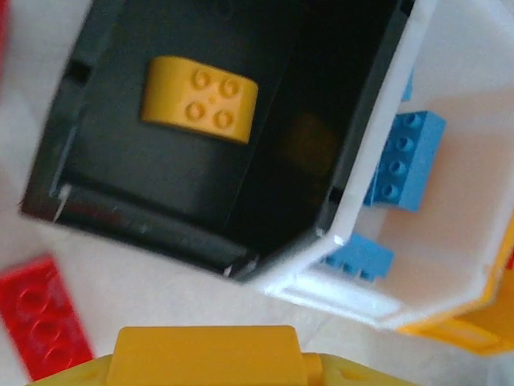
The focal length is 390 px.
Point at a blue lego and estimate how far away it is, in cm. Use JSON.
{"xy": [362, 257], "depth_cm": 24.1}
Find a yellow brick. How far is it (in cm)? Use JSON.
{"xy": [193, 95], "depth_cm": 19.7}
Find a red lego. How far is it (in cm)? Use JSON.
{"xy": [28, 293], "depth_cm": 18.0}
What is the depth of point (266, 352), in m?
0.08
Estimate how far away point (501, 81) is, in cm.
22.9
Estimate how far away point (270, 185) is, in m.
0.21
